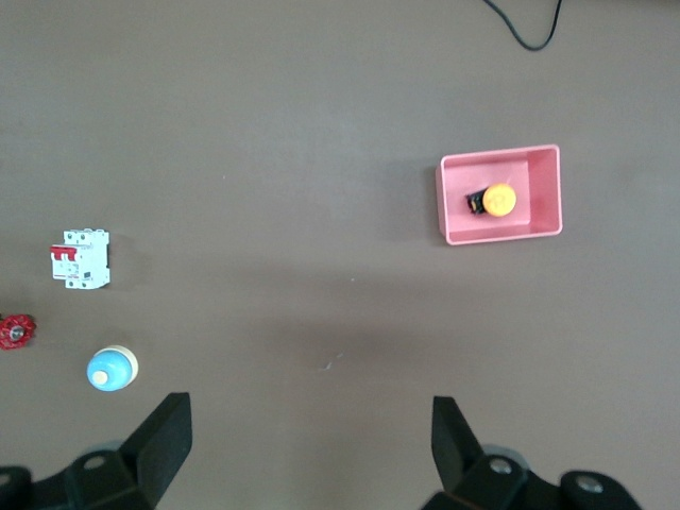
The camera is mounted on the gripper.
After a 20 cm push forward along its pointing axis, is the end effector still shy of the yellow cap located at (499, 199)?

Yes

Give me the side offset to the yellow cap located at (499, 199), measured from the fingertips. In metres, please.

right 0.202

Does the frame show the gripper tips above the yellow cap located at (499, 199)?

No

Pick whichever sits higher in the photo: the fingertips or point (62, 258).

Point (62, 258)

